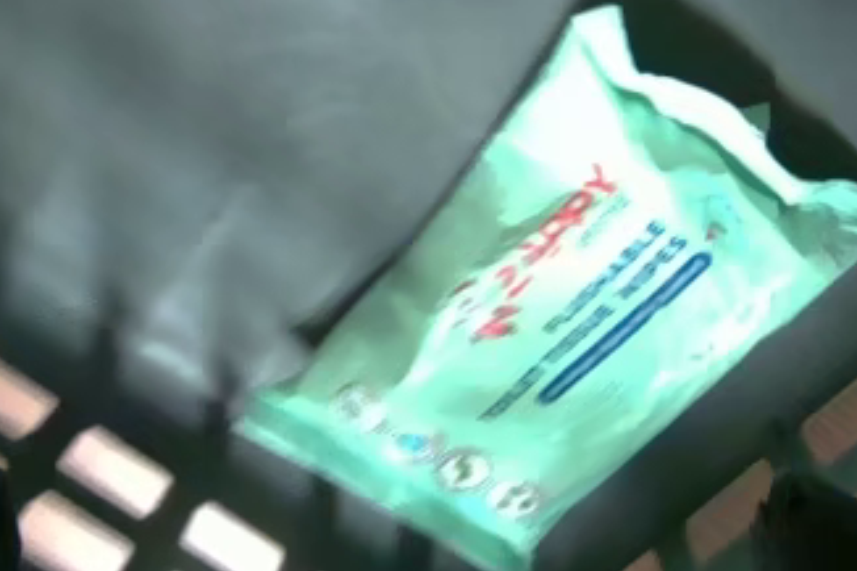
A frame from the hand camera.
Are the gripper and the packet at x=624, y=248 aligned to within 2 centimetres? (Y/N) N
